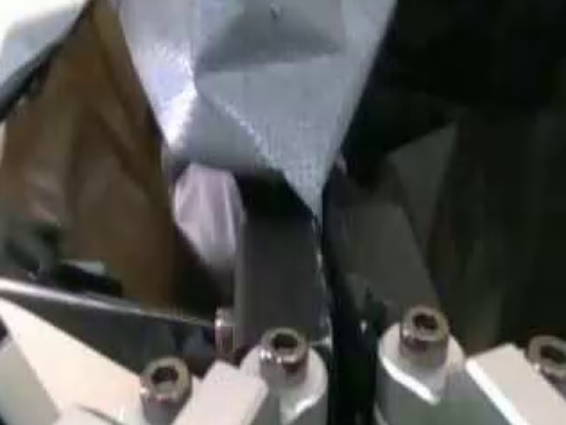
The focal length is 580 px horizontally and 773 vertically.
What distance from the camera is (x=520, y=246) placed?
402 mm

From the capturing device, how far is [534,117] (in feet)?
1.225

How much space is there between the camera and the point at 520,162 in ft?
1.262

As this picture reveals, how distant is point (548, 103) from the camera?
36.7 centimetres

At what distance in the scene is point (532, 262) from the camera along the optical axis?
404 millimetres
